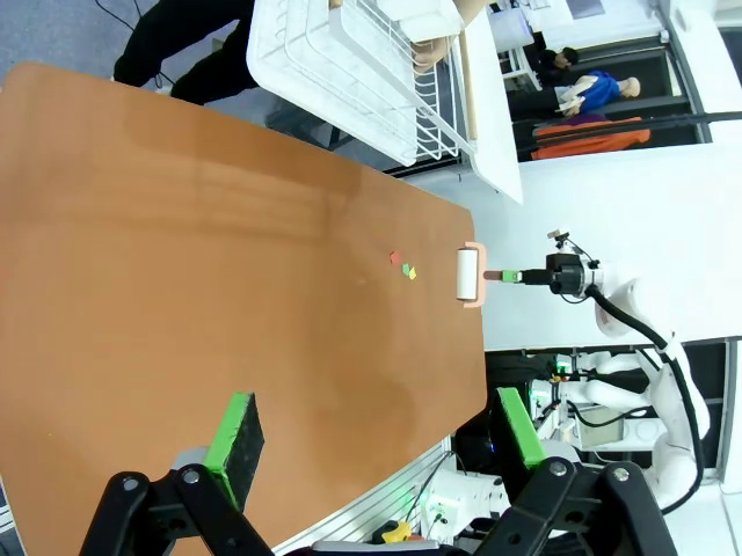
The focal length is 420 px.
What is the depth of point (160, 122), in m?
0.427
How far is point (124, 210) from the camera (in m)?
0.387
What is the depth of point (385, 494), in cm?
85.2
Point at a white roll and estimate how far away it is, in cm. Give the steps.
Pixel: (467, 257)
Edges: (467, 249), (467, 300)
Apparent span = 300 - 249 = 51 px
Actual span ≈ 10.5 cm
Depth = focal length · actual span / apparent span = 420 · 10.5 / 51 = 86.5 cm
